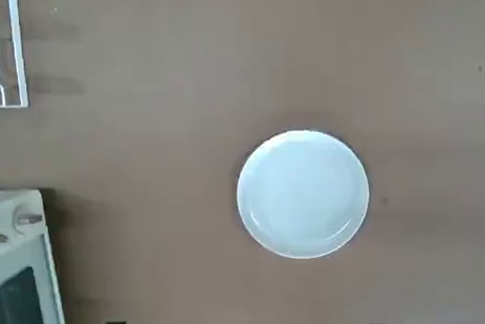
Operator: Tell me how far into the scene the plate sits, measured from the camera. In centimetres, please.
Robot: 58.1cm
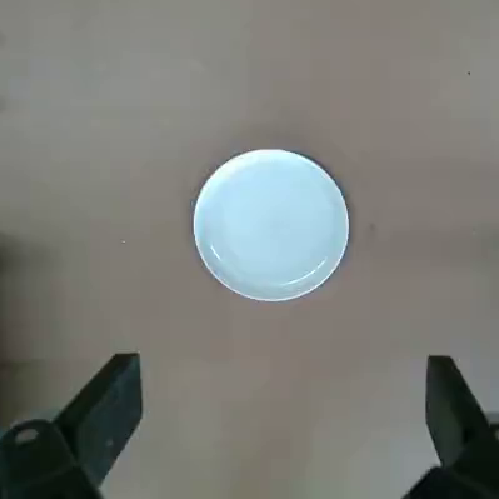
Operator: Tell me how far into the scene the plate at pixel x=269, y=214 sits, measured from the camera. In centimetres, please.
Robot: 58.4cm
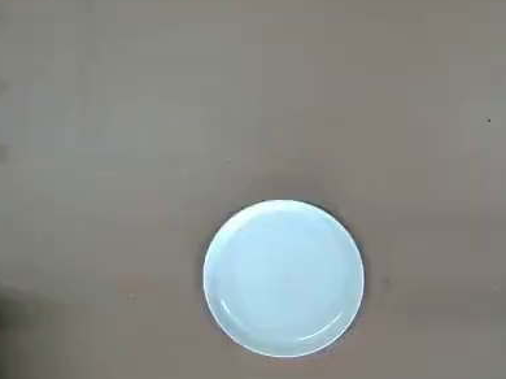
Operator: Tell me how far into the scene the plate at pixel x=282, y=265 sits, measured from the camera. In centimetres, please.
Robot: 58.5cm
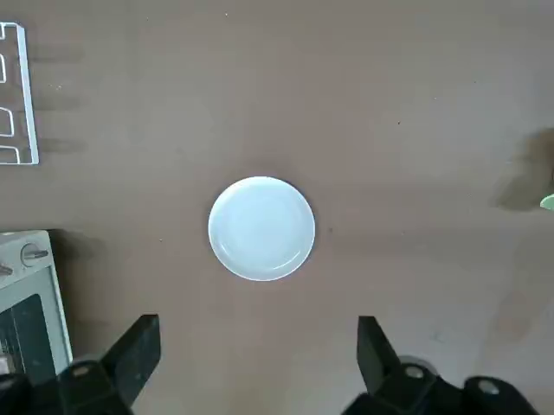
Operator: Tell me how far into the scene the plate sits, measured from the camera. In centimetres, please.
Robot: 58.8cm
